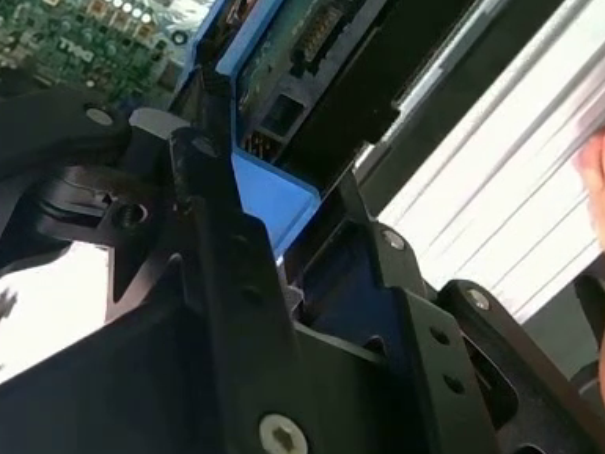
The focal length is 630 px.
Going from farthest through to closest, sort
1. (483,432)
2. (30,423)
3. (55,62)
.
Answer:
1. (55,62)
2. (483,432)
3. (30,423)

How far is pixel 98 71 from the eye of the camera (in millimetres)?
436

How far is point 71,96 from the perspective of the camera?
0.104 m

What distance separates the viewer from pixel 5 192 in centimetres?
8.9

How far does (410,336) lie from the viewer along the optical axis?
0.094 meters

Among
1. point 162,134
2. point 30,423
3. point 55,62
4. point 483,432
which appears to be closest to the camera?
point 30,423

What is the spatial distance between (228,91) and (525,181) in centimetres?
45.0

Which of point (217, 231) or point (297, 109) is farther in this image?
point (297, 109)

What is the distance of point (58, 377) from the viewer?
0.215 feet

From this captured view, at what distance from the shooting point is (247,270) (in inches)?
3.33

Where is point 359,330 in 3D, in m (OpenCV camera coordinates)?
(0.009, 0.017, 0.110)

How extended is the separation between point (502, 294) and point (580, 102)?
19.5 cm

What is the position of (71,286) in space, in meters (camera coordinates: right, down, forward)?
(-0.220, 0.058, 0.580)

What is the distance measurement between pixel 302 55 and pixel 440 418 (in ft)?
0.233

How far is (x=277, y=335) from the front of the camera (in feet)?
0.255

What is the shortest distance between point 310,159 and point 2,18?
14.78 inches

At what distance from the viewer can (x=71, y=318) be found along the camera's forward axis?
0.606m

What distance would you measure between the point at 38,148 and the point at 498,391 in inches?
3.36

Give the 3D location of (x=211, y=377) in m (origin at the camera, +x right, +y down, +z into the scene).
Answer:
(-0.010, 0.016, 0.069)

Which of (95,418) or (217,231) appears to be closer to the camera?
(95,418)

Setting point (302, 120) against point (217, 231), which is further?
point (302, 120)

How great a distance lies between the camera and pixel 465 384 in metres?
0.090

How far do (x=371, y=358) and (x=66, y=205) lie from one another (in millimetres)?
54
